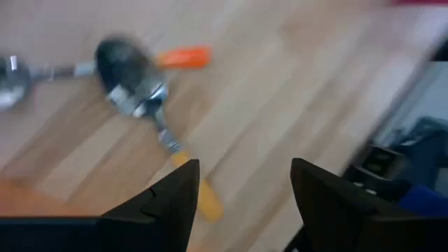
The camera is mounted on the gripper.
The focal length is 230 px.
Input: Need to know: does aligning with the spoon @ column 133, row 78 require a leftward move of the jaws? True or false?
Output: true
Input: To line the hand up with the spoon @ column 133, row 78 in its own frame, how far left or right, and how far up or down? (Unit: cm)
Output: left 7.3, then up 3.5
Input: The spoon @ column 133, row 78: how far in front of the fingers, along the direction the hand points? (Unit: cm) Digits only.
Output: 5.9
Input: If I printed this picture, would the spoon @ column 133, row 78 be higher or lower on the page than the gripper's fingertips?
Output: higher
